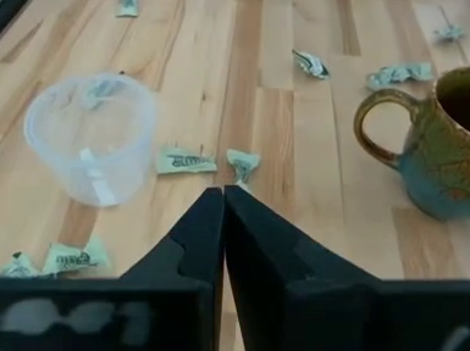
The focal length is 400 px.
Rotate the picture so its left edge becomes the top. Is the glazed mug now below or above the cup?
below
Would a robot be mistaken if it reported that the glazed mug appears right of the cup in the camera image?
no
